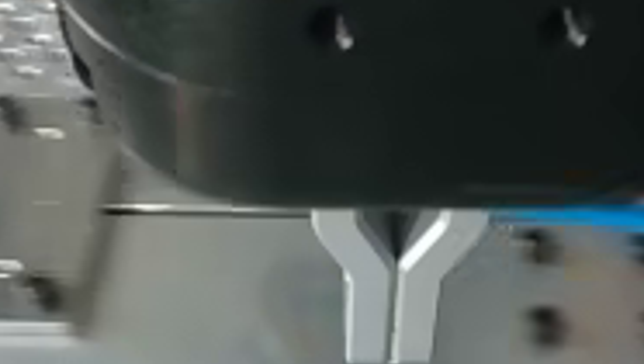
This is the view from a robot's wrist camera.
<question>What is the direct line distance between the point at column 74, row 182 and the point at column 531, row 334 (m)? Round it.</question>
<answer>Around 0.15 metres</answer>
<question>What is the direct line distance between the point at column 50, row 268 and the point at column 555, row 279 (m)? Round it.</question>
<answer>Around 0.14 metres</answer>
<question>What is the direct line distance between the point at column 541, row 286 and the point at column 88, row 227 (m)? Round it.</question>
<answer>Around 0.13 metres</answer>
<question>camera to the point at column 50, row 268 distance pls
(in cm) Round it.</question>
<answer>Around 30 centimetres</answer>
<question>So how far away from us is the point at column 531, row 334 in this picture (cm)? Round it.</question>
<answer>Around 28 centimetres</answer>
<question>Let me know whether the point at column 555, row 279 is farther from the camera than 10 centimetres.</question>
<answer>Yes</answer>
